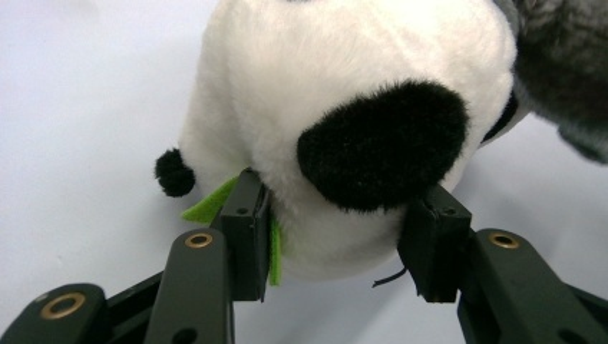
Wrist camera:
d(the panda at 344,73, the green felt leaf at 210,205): 7 cm
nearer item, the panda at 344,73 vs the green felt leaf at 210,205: the panda
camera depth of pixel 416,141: 7 cm
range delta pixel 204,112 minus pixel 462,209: 3 cm
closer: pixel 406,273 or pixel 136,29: pixel 406,273
